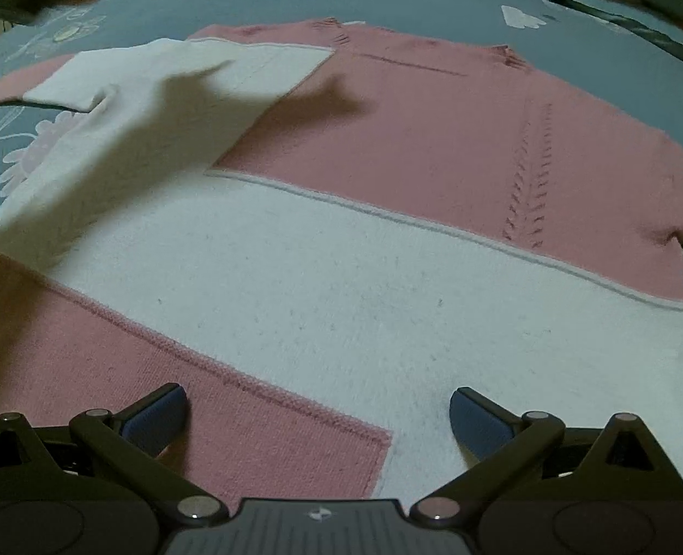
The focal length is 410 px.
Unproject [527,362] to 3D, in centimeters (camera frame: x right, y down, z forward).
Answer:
(7.5, 3.3, 14.9)

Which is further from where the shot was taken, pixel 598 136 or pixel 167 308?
pixel 598 136

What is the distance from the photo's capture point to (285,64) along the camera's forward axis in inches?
12.31

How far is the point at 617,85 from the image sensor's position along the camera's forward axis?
35.0cm

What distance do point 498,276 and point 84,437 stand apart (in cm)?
16.8

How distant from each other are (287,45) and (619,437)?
1.289 feet

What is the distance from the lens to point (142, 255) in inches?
7.18

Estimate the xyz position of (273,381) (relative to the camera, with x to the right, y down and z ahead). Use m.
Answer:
(-0.025, 0.038, 0.146)

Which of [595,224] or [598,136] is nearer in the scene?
[595,224]

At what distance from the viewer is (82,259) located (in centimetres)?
18.2

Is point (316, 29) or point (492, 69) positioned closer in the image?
point (492, 69)

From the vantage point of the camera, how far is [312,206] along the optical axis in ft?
0.661

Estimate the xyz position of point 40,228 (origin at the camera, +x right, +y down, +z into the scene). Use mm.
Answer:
(-183, -32, 197)

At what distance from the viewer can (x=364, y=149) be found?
231mm

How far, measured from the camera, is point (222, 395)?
0.142 m

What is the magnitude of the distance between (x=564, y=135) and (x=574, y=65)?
20.9 centimetres

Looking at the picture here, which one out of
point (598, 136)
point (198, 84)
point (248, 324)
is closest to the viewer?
point (248, 324)

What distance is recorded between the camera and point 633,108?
316mm

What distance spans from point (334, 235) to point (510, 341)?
92 millimetres

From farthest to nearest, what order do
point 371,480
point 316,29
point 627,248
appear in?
point 316,29
point 627,248
point 371,480

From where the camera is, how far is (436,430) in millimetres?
135

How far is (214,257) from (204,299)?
0.023m

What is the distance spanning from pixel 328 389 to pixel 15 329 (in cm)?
16.0
